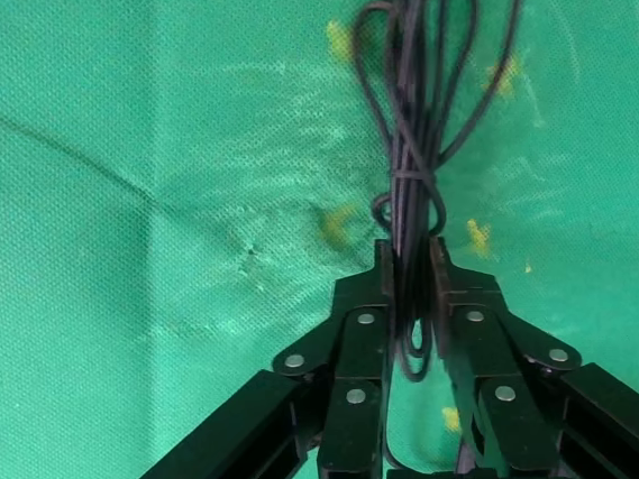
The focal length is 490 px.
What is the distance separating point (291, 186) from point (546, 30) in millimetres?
101

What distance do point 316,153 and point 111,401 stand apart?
10.4 cm

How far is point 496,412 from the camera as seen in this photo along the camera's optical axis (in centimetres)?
8.0

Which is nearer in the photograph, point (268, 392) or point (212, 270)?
point (268, 392)

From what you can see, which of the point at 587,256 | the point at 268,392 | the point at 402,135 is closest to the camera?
the point at 268,392

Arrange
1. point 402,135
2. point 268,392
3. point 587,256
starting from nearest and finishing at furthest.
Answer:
point 268,392 → point 402,135 → point 587,256

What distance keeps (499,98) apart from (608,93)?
4.5cm

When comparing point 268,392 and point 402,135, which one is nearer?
point 268,392

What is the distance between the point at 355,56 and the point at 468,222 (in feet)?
0.23

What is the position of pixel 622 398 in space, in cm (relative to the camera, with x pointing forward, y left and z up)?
(8.2, -5.5, -2.9)

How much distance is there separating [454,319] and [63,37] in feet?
0.41

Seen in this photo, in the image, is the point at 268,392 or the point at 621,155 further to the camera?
the point at 621,155

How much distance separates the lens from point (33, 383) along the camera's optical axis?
0.16m

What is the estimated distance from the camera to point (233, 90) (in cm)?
14.8

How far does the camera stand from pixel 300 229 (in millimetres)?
161

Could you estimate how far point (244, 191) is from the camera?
156 mm

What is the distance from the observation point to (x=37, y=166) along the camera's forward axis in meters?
0.14

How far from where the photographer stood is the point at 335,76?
0.15 m

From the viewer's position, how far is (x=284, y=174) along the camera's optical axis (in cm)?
15.6

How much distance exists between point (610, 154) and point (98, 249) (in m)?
0.18

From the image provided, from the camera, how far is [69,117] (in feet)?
0.47

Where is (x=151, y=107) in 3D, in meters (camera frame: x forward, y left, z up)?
(0.145, 0.047, 0.037)

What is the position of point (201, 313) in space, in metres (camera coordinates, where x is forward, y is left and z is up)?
(0.163, 0.037, -0.024)
